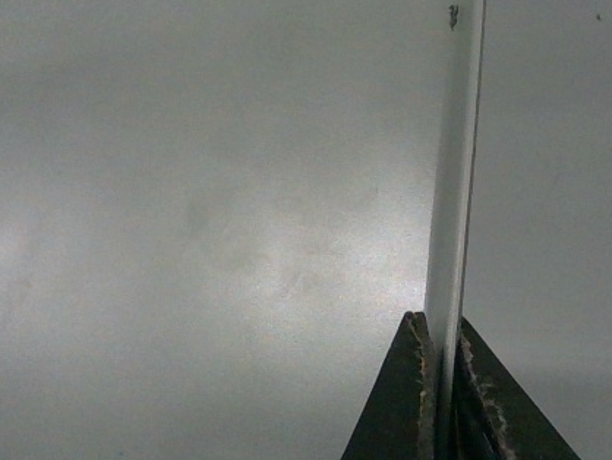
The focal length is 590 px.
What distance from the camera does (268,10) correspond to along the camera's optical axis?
0.498ft

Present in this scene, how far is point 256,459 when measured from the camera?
0.112 meters

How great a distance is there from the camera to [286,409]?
11.2 cm

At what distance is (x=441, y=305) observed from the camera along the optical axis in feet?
0.293

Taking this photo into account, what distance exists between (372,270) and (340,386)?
0.022m

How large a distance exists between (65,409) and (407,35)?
0.361ft

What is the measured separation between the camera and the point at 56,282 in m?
0.146

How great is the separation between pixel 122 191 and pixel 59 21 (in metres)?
0.073

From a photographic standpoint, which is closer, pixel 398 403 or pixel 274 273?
pixel 398 403

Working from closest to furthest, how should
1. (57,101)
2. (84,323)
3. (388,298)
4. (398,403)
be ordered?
(398,403) → (388,298) → (84,323) → (57,101)

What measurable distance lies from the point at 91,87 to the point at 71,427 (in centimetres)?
9.0

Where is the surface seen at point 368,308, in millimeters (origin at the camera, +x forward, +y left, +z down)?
(110, -12, 15)

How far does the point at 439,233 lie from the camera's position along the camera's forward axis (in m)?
0.105

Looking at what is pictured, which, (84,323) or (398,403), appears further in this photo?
(84,323)

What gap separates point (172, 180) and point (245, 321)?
4.2 centimetres

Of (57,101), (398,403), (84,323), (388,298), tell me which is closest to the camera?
(398,403)

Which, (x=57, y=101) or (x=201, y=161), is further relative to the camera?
(x=57, y=101)

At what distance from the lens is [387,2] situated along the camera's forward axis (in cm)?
13.6

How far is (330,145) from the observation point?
0.128 m

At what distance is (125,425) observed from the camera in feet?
0.409

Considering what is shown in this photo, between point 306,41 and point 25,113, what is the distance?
87 millimetres

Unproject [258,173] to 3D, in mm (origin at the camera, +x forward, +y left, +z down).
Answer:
(133, 10, -13)

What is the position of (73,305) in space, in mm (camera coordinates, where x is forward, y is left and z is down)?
(142, 52, 17)
